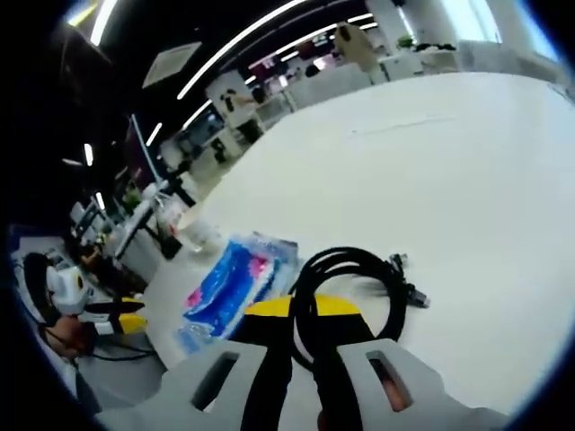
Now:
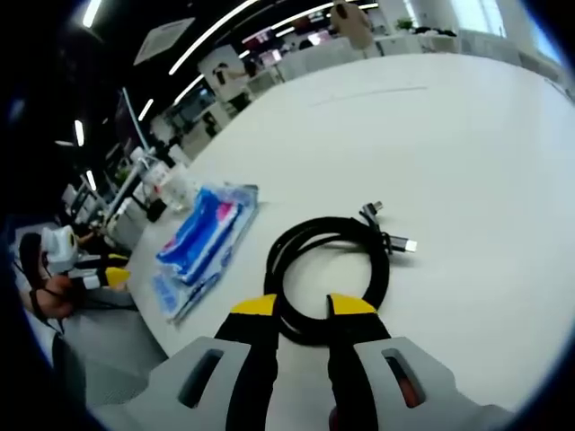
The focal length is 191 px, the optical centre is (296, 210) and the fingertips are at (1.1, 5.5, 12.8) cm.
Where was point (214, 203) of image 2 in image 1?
[246, 257]
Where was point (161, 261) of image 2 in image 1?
[188, 319]
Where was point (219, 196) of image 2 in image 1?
[251, 251]
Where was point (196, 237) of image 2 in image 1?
[228, 294]
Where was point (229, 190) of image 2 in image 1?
[262, 244]
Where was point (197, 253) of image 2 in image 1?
[232, 313]
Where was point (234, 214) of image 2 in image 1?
[271, 271]
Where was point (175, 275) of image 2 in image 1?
[208, 336]
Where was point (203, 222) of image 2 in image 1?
[235, 278]
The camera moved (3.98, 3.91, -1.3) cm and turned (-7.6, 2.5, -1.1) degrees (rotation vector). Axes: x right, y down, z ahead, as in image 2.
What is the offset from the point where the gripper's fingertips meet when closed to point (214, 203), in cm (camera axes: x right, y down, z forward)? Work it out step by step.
Same point in image 1: (246, 257)
Lens distortion: too large to triangulate
Estimated depth ≈ 25.7 cm
Right of the camera ≈ -11.8 cm
Down from the camera ≈ -1.1 cm
Offset = (right, down, depth) − fingertips = (-11.8, -1.1, 25.7) − (1.1, 5.5, 12.8) = (-12.9, -6.6, 12.9) cm
Would the fingertips close on that exact spot? no
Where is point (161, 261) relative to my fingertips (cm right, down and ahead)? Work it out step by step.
Same point in image 1: (188, 319)
Lens distortion: too large to triangulate
Estimated depth ≈ 20.5 cm
Right of the camera ≈ -18.3 cm
Down from the camera ≈ 7.0 cm
Offset = (right, down, depth) − fingertips = (-18.3, 7.0, 20.5) − (1.1, 5.5, 12.8) = (-19.4, 1.5, 7.7) cm
Would the fingertips close on that exact spot? no
